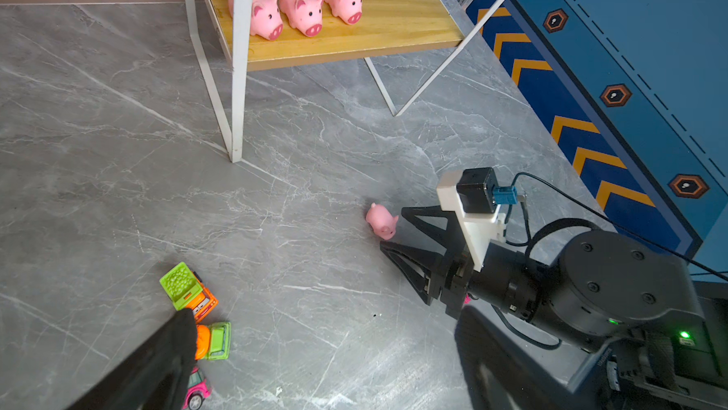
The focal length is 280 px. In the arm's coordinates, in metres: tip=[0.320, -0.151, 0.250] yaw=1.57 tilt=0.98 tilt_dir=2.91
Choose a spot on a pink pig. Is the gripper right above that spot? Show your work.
Pink pig: pixel (301, 7)
Where the gripper would land: (254, 321)
Gap right in the picture: about -0.004 m
Gap up in the picture: about 0.224 m
Picture right, in the arm's axes = (cos(yaw), sin(yaw)) = (cos(1.57), sin(1.57)) = (0.001, 1.000)
Picture up, in the arm's axes = (-sin(yaw), cos(yaw)) = (-1.000, 0.001)
Move = gap right * picture right + gap up * picture up = -0.004 * (0.001, 1.000) + 0.224 * (-1.000, 0.001) = (-0.224, -0.004) m
New position = tip + move = (0.320, -0.151) + (-0.224, -0.004) = (0.096, -0.155) m
Distance to move = sqrt((-0.224)^2 + (-0.004)^2) = 0.224 m
Lined up (within 0.02 m)? 0.224 >= 0.02, so no
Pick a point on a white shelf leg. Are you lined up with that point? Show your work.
White shelf leg: pixel (457, 51)
Where the gripper would land: (254, 321)
Gap right in the picture: about 0.206 m
Gap up in the picture: about 0.282 m
Picture right, in the arm's axes = (cos(yaw), sin(yaw)) = (cos(1.57), sin(1.57)) = (0.001, 1.000)
Picture up, in the arm's axes = (-sin(yaw), cos(yaw)) = (-1.000, 0.001)
Move = gap right * picture right + gap up * picture up = 0.206 * (0.001, 1.000) + 0.282 * (-1.000, 0.001) = (-0.282, 0.206) m
New position = tip + move = (0.320, -0.151) + (-0.282, 0.206) = (0.038, 0.055) m
Distance to move = sqrt((-0.282)^2 + 0.206^2) = 0.349 m
Lined up (within 0.02 m)? 0.349 >= 0.02, so no
